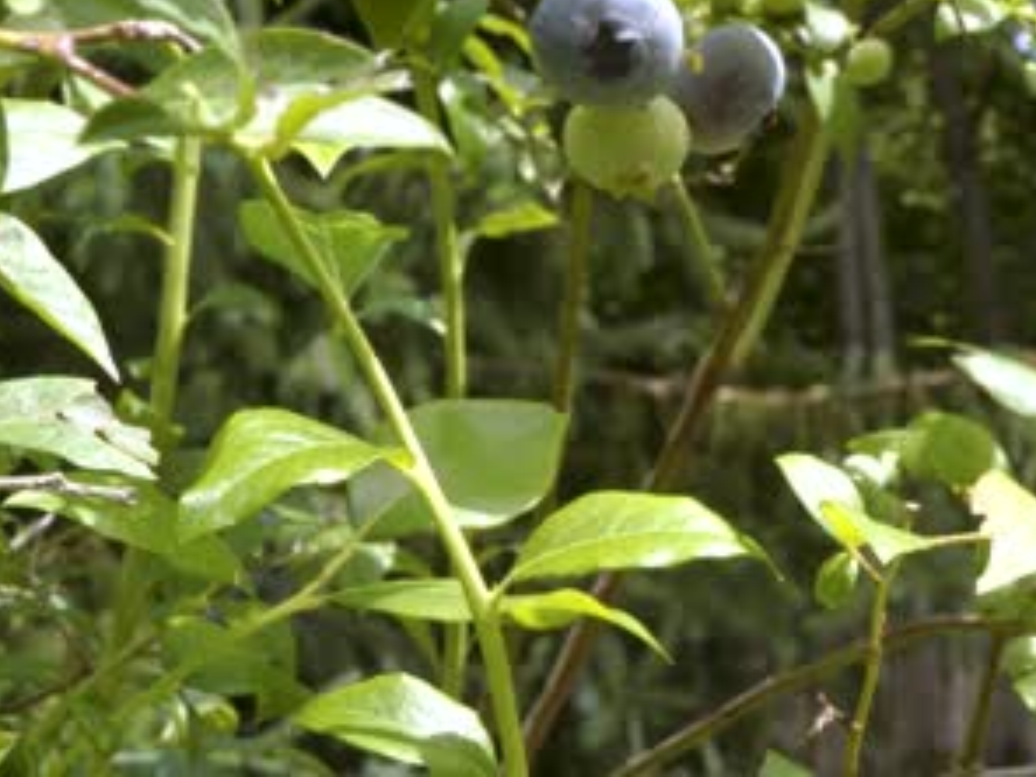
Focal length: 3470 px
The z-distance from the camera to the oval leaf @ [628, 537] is 355 millimetres.
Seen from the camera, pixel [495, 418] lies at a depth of 384 millimetres.
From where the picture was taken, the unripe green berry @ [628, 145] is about 372 millimetres away.
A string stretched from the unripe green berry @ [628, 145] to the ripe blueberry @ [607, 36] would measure 24 millimetres.
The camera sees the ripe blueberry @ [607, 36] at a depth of 349 millimetres.
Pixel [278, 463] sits 342 millimetres from the camera.
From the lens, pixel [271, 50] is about 313 millimetres away.
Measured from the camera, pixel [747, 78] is 383 millimetres away.
